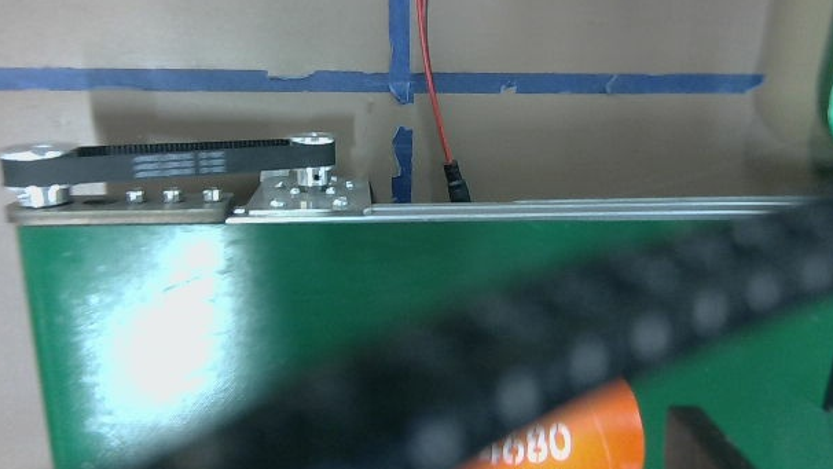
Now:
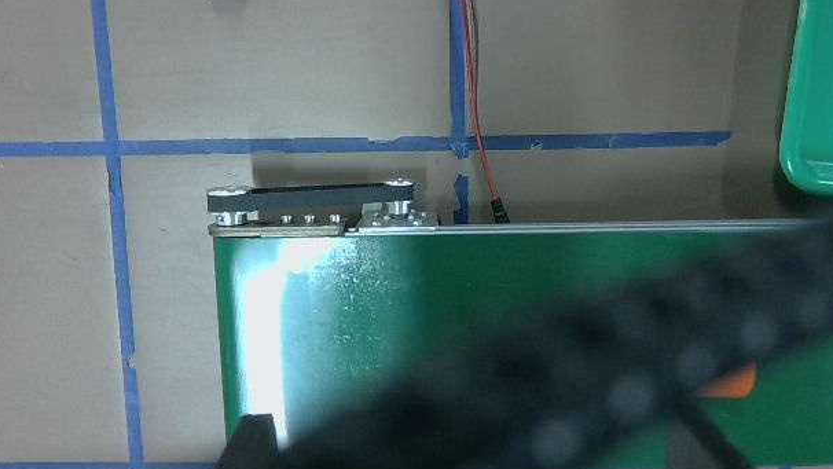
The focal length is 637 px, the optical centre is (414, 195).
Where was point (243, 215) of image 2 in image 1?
[64, 190]
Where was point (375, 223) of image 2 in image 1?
[276, 202]
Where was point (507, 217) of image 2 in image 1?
[467, 189]
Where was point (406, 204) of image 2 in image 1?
[323, 171]
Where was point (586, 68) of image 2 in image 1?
out of view
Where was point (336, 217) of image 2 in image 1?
[213, 194]
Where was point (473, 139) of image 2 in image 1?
[421, 77]
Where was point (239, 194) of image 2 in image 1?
[55, 158]
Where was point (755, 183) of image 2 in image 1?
[787, 145]
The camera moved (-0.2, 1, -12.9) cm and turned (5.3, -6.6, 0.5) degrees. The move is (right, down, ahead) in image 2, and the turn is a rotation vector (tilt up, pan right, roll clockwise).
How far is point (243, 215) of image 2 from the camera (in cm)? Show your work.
Same point in image 1: (64, 190)
Lens distortion: small
Corrected for the turn = (64, 190) rotated by (-5.3, 6.6, -0.5) degrees = (153, 250)
Shift in x = 153 - 243 = -90 px
Pixels from centre = 153 - 414 = -261 px
Depth = (focal length · move right - pixels from centre · move ahead) / shift = (637 · (-0.2) - (-261) · (-12.9)) / (-90) = (-127.4 - 3366.9) / (-90) = -3494.3 / (-90) = 38.8 cm
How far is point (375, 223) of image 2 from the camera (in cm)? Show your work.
Same point in image 1: (276, 202)
Lens distortion: small
Corrected for the turn = (276, 202) rotated by (-5.3, 6.6, -0.5) degrees = (351, 261)
Shift in y = 261 - 223 = 38 px
Pixels from centre = 261 - 195 = 66 px
Depth = (focal length · move down - pixels from centre · move ahead) / shift = (637 · 1 - 66 · (-12.9)) / 38 = (637 - (-851.4)) / 38 = 1488.4 / 38 = 39.2 cm
